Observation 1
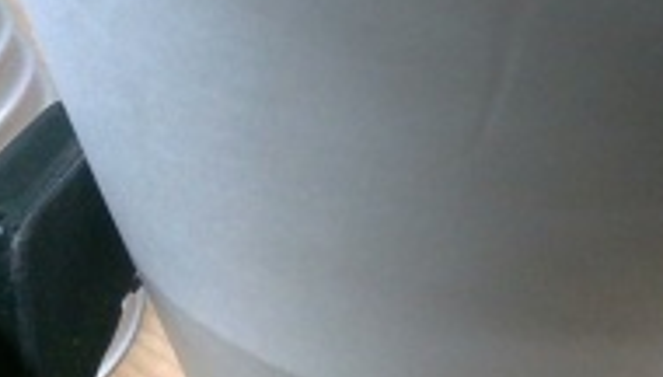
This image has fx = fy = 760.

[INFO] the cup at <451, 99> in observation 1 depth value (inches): 1.8
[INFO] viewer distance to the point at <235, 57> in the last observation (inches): 1.8
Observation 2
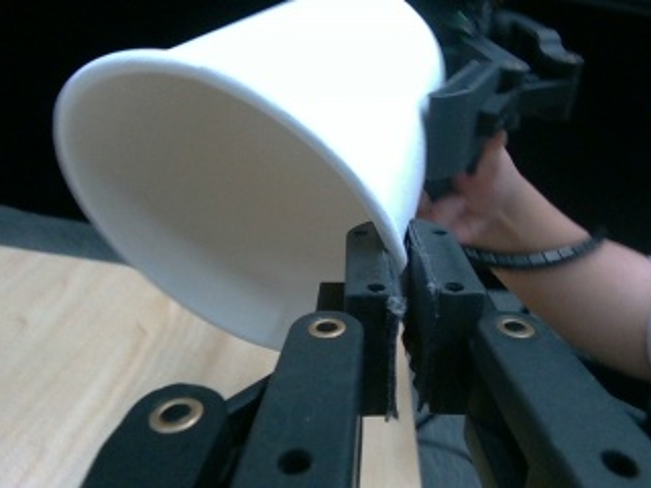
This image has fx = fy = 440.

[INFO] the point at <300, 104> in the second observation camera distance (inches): 3.0
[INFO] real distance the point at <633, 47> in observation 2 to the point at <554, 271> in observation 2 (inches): 35.5
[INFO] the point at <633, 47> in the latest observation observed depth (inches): 35.1
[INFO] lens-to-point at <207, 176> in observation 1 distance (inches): 2.2
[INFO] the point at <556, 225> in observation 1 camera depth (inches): 2.1
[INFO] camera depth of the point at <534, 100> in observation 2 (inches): 5.5
